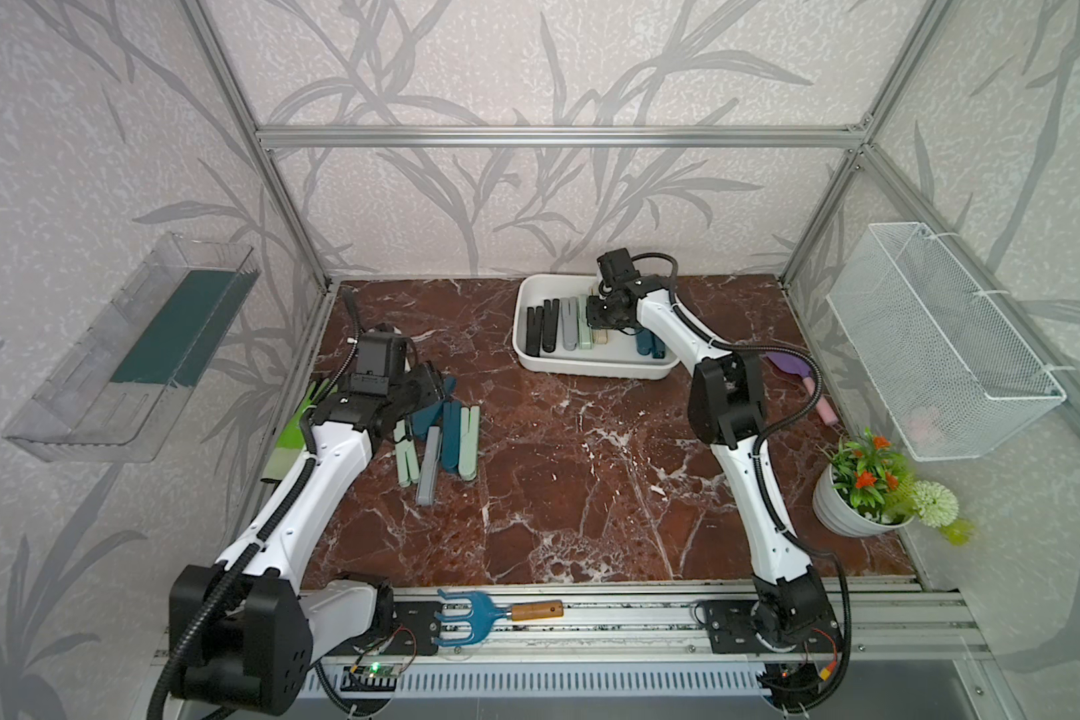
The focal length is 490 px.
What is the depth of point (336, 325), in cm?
115.1
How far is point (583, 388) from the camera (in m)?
1.029
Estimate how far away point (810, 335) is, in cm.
117.3
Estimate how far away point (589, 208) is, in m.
1.126
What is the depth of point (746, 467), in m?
0.675
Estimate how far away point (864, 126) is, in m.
0.941
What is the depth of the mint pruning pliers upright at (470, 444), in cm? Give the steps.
Actual size ≈ 13.8 cm
Endpoints: (470, 408), (470, 480)
Size in pixels = 480 − 408 = 72 px
Distance = focal length × actual size / size in pixels = 490 × 13.8 / 72 = 93.9 cm
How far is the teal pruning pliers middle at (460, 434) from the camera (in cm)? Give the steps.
Actual size ≈ 12.8 cm
Endpoints: (459, 467), (462, 402)
Size in pixels = √((462 − 459)² + (467 − 402)²) = 65 px
Distance = focal length × actual size / size in pixels = 490 × 12.8 / 65 = 96.5 cm
